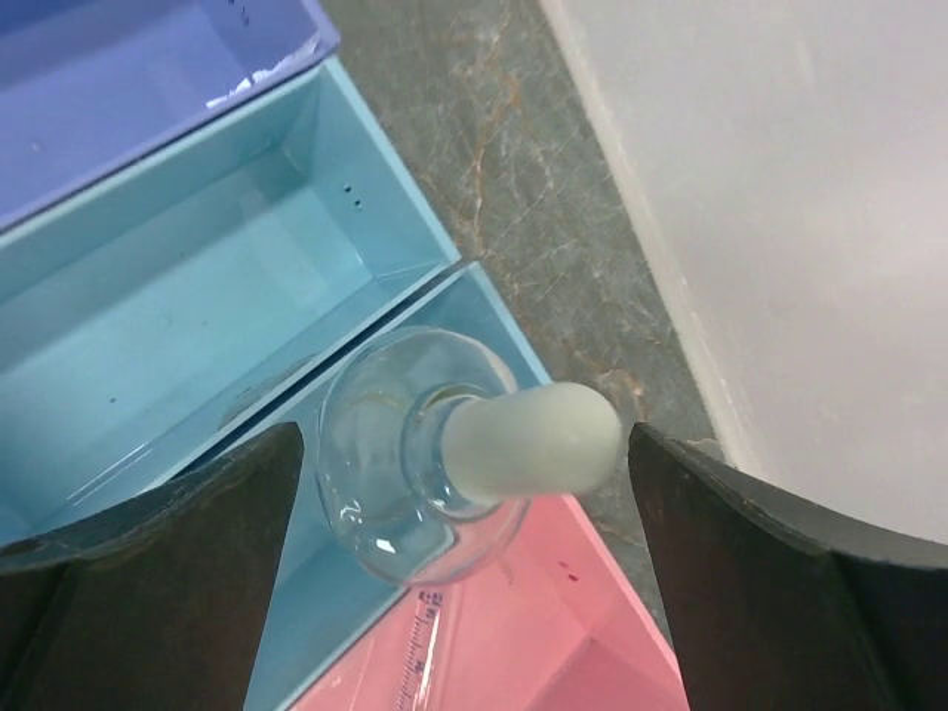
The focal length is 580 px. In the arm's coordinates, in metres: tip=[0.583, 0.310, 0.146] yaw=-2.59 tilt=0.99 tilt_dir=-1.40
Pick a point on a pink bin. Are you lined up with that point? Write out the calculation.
Pink bin: at (554, 633)
Going straight down, the gripper lands at: (332, 412)
Offset right in the picture ~ 0.119 m
Offset up in the picture ~ -0.122 m
Picture right, in the arm's axes = (cos(yaw), sin(yaw)) = (cos(-2.59), sin(-2.59)) = (-0.852, -0.524)
Picture up, in the arm's axes = (-sin(yaw), cos(yaw)) = (0.524, -0.852)
Move = offset right * picture right + offset up * picture up = 0.119 * (-0.852, -0.524) + (-0.122) * (0.524, -0.852) = (-0.165, 0.042) m
Target = tip + move = (0.583, 0.310) + (-0.165, 0.042) = (0.418, 0.352) m
Length of the move = sqrt((-0.165)**2 + 0.042**2) = 0.170 m
Lined up (within 0.02 m)? 0.170 >= 0.02, so no
